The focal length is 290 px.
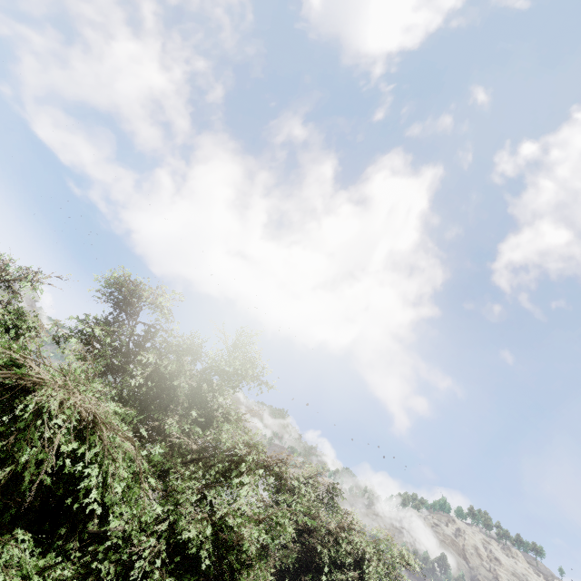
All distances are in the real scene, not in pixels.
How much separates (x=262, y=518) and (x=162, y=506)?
1372 millimetres

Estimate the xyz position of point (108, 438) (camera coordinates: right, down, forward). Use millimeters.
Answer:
(-1473, 1194, 2352)

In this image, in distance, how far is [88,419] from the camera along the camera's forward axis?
2.52m

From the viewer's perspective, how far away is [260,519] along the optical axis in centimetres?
438

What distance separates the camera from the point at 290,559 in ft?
26.2

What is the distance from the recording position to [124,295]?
499 cm

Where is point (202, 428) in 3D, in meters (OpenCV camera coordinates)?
(-1.86, 2.93, 6.18)

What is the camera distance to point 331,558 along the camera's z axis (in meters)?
8.52

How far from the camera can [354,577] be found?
7988mm

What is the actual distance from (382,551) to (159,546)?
789 cm

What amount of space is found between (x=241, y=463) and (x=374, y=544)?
747 centimetres

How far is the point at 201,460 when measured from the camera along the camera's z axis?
197 inches

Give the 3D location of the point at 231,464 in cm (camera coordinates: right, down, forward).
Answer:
(-96, 281, 470)

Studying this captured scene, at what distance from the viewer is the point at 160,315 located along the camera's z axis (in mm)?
4730

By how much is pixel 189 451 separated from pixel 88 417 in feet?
9.71

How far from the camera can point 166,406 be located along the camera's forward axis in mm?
5332
